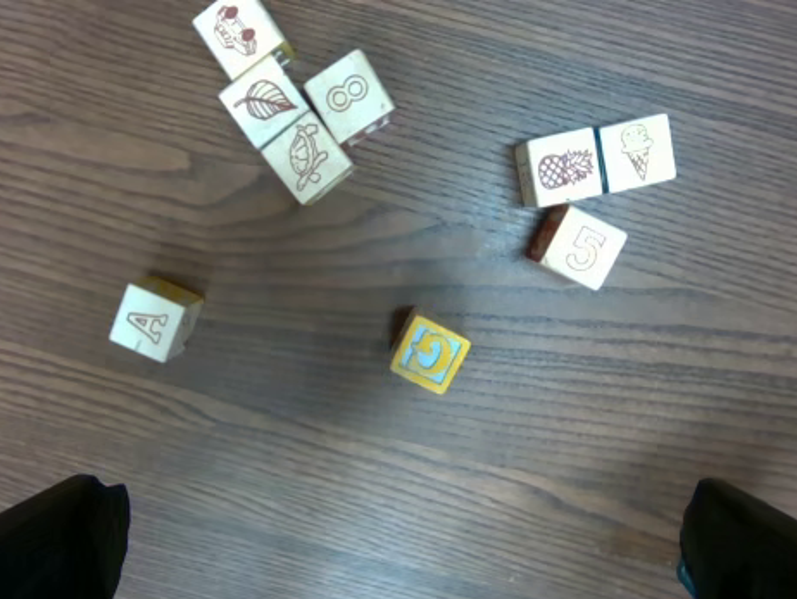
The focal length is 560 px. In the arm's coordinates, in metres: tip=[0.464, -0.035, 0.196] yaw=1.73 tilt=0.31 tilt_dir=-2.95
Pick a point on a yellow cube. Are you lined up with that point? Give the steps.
Yellow cube: pixel (433, 347)
Going straight down, the gripper lands at: (385, 320)
Offset right in the image ≈ 0.023 m
Offset up in the image ≈ -0.008 m
Image right, in the arm's axes = (cos(yaw), sin(yaw)) = (cos(1.73), sin(1.73)) = (-0.159, 0.987)
Image up, in the arm's axes = (-sin(yaw), cos(yaw)) = (-0.987, -0.159)
Move = offset right × image right + offset up × image up = 0.023 × (-0.159, 0.987) + (-0.008) × (-0.987, -0.159) = (0.004, 0.024) m
Target = tip + move = (0.464, -0.035) + (0.004, 0.024) = (0.468, -0.011) m
Length of the move = √(0.004² + 0.024²) = 0.024 m
Lined up (within 0.02 m)? 0.024 ≥ 0.02, so no
